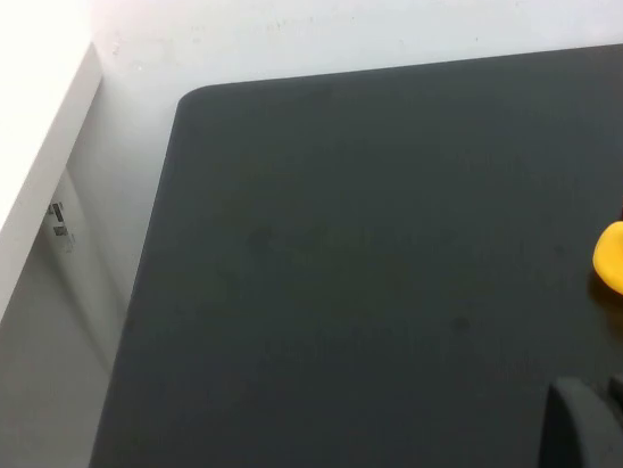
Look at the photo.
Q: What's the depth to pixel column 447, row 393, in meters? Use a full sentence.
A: The distance from the camera to pixel column 447, row 393 is 0.372 m.
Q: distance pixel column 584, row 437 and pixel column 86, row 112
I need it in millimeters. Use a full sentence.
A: A straight line from pixel column 584, row 437 to pixel column 86, row 112 would be 618 mm long.
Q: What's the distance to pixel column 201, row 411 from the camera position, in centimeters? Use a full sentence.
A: The camera is separated from pixel column 201, row 411 by 37.2 cm.
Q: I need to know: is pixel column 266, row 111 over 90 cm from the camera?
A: Nope
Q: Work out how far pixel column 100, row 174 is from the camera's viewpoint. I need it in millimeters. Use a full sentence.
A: Pixel column 100, row 174 appears at a camera distance of 725 mm.
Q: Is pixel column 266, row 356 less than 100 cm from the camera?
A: Yep
